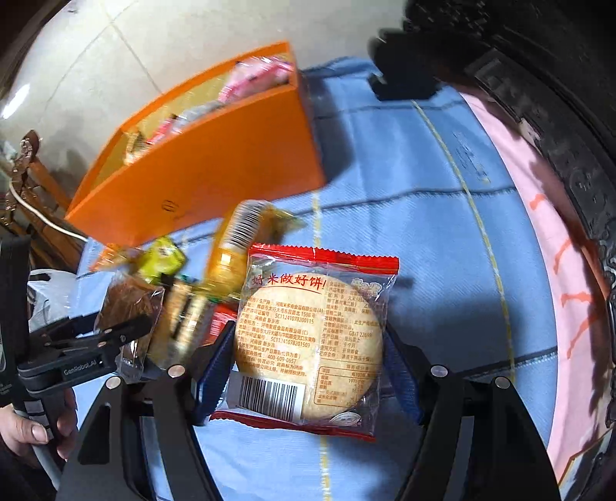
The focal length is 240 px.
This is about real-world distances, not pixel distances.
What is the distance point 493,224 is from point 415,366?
182mm

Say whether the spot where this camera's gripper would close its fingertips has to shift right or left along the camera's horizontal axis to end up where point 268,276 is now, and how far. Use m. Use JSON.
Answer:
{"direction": "left", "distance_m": 0.022}

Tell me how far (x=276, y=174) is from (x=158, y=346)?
199 mm

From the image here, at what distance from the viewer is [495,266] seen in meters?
0.159

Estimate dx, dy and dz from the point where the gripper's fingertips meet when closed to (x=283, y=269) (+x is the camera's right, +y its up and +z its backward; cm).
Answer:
(-1.4, 3.2, 0.8)

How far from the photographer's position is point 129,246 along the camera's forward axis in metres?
0.266

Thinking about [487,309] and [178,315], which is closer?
[487,309]

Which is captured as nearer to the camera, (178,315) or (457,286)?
(457,286)

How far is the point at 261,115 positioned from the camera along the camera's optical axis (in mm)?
148

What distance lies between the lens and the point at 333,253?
127 millimetres

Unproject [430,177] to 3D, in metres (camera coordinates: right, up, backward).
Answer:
(0.124, 0.085, -0.209)

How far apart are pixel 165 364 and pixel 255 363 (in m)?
0.143

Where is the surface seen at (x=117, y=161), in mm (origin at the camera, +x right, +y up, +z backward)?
(-333, 173, -283)

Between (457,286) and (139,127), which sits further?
(139,127)

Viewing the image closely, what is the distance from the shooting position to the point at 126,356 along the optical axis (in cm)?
18.3

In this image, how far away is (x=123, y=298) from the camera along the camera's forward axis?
17.0 cm

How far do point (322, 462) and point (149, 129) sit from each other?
0.521 metres

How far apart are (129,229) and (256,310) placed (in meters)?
0.244

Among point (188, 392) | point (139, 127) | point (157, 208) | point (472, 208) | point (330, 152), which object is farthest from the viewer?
point (139, 127)

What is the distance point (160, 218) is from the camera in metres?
0.231

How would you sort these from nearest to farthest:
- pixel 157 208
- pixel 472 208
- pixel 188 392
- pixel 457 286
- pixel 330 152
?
1. pixel 188 392
2. pixel 457 286
3. pixel 472 208
4. pixel 157 208
5. pixel 330 152

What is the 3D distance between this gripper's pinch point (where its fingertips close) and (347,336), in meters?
0.028

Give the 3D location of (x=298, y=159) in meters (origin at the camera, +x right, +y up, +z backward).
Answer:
(-0.009, 0.088, -0.192)

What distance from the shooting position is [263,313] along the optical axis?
11.0cm

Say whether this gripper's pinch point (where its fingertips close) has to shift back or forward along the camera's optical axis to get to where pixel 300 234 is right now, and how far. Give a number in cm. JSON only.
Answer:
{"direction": "forward", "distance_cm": 8.6}

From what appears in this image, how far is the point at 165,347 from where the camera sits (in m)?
0.182

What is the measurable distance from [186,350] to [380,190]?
23.3 centimetres
